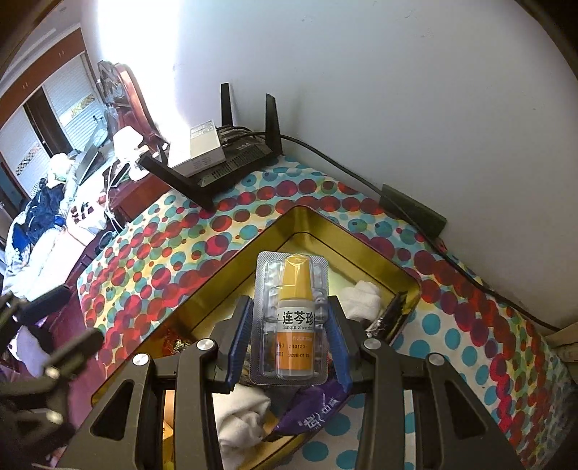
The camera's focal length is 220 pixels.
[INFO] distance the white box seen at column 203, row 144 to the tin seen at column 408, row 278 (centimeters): 32.5
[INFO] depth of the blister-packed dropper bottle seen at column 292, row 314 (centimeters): 9.8
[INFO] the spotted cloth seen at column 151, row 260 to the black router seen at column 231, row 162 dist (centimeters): 18.8
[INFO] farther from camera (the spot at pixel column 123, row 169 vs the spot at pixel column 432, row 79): spot at pixel column 123, row 169
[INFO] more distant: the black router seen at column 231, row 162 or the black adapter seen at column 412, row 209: black router
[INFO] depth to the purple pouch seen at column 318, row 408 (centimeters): 12.9
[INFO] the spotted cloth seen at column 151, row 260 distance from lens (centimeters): 27.4
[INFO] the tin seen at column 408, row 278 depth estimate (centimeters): 17.4
